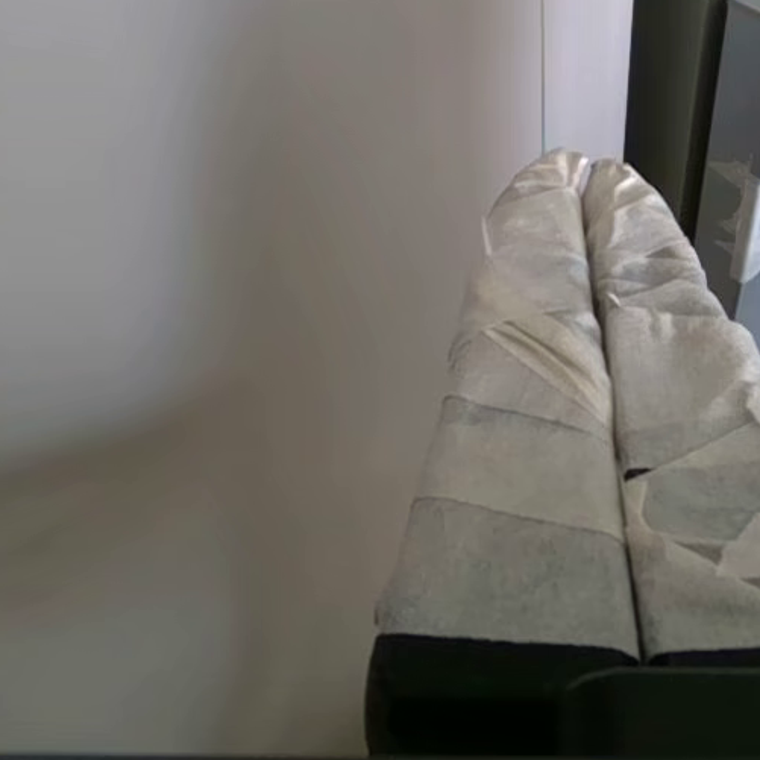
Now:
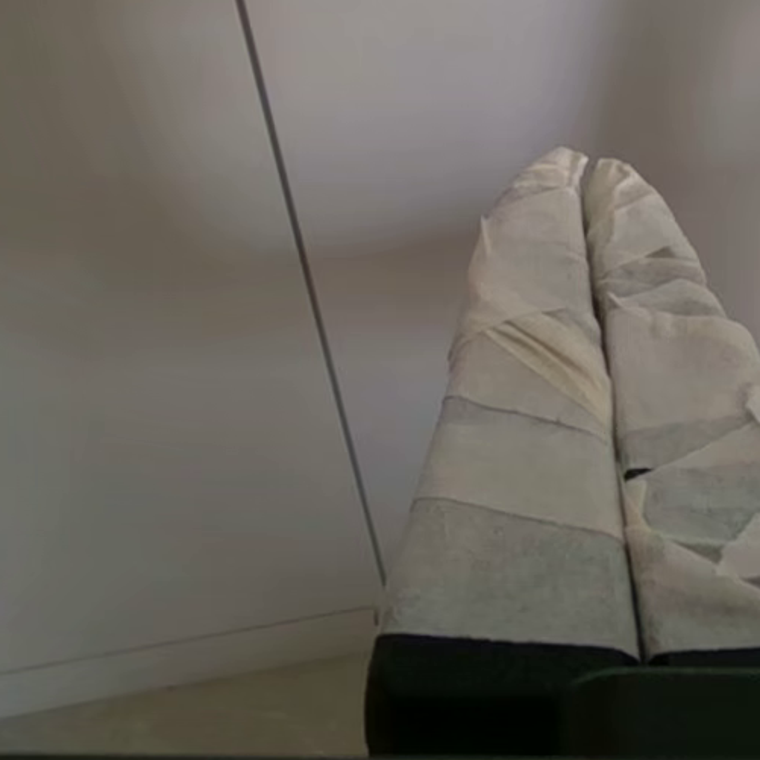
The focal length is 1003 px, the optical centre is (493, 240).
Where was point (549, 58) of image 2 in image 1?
[13, 327]
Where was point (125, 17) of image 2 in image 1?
out of view
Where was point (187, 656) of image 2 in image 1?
out of view
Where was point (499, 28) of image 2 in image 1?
out of view
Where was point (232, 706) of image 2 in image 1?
out of view
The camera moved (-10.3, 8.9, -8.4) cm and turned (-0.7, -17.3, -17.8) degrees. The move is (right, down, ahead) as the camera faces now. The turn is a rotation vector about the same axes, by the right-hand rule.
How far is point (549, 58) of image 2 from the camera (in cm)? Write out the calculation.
In image 1: (13, 327)
Lens distortion: small
Corrected for the turn = (13, 327) rotated by (0.7, 17.3, 17.8) degrees = (342, 214)
Shift in x = 342 - 549 = -207 px
Pixels from centre = 342 - 493 = -151 px
Depth = (focal length * move right - pixels from centre * move ahead) / shift = (1003 * (-10.3) - (-151) * (-8.4)) / (-207) = (-10330.9 - 1268.4) / (-207) = -11599.3 / (-207) = 56.0 cm
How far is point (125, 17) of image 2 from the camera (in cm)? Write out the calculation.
In image 1: out of view, so can't triangulate
Depth by eye ~ 48.5 cm
